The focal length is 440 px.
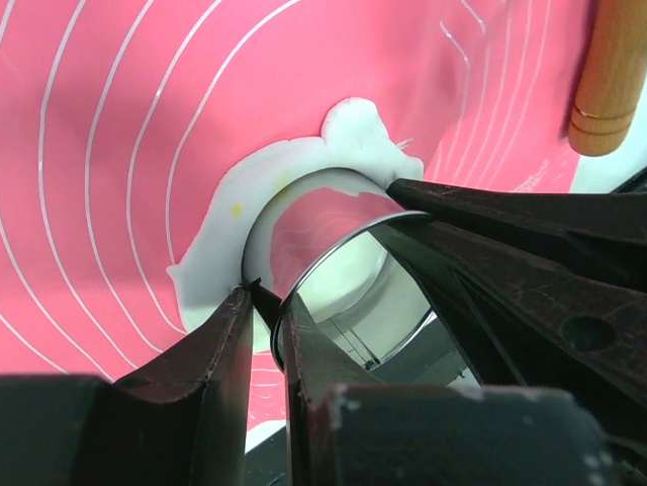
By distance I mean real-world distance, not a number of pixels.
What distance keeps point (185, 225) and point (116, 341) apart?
0.186 feet

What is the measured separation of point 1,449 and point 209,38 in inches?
4.71

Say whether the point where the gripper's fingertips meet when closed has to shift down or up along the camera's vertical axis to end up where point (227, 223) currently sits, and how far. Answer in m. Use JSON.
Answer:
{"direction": "up", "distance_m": 0.025}

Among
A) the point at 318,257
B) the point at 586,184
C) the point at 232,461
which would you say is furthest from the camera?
the point at 586,184

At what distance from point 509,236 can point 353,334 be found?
7.4 cm

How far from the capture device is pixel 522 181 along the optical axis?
0.277 m

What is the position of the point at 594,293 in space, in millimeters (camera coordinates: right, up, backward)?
(59, -11, -100)

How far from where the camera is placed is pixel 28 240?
0.124 meters

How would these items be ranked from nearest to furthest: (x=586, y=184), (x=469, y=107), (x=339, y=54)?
(x=339, y=54) < (x=469, y=107) < (x=586, y=184)

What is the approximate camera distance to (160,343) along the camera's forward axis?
0.179 m

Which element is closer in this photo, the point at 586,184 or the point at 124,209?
the point at 124,209

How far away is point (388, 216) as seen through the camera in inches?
5.21

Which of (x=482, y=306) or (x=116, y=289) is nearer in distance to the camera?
(x=482, y=306)

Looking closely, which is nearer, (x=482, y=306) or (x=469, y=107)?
(x=482, y=306)

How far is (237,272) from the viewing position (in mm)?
154

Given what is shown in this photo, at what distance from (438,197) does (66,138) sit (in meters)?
0.110

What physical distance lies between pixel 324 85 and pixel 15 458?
146 mm

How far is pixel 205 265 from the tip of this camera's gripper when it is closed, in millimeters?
25

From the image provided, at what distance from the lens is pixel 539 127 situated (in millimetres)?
252

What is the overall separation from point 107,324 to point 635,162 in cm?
39.8

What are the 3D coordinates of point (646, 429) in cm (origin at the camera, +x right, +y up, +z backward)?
(6.3, -3.7, -9.0)

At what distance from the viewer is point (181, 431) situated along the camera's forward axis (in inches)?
1.97

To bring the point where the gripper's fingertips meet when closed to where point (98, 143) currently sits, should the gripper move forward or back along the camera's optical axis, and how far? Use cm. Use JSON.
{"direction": "back", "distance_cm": 2.8}

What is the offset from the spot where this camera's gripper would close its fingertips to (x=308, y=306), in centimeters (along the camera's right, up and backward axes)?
(1.3, -0.5, -1.7)

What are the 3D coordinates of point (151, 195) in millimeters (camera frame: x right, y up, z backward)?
(-57, 15, -139)

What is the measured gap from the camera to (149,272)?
0.156 metres

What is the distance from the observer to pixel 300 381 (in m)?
0.072
